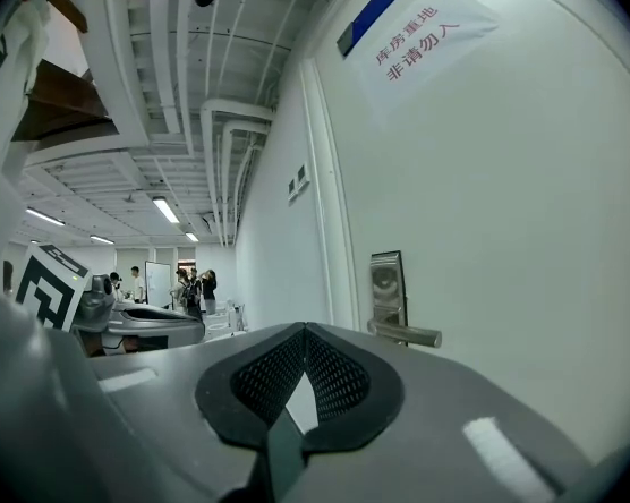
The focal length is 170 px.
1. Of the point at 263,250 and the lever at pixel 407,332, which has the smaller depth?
the lever at pixel 407,332
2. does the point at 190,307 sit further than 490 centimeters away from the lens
no
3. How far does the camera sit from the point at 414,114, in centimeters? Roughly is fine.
22 centimeters
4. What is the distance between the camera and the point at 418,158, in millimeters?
233 millimeters
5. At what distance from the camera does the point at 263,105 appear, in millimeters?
981 millimeters
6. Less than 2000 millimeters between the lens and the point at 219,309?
no
